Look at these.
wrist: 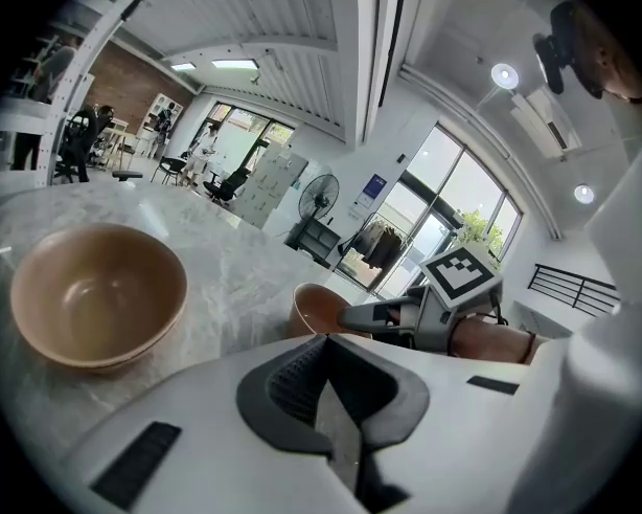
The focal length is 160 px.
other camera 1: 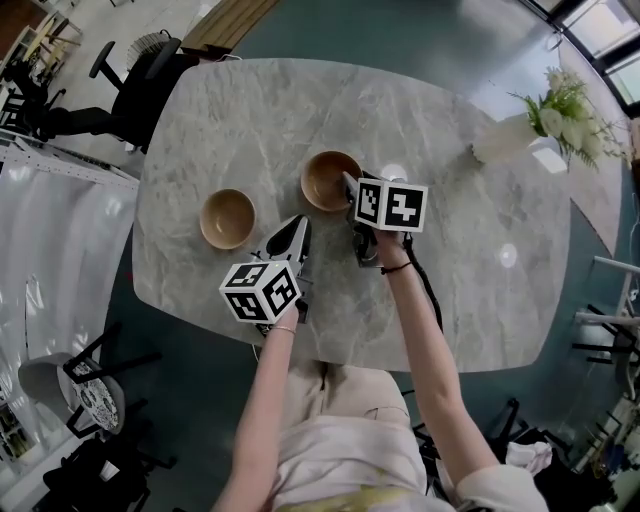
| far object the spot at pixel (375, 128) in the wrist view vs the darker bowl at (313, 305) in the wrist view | The spot at pixel (375, 128) in the wrist view. |
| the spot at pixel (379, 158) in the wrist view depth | 2.87 m. |
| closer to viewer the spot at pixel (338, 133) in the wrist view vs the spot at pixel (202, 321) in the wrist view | The spot at pixel (202, 321) in the wrist view. |
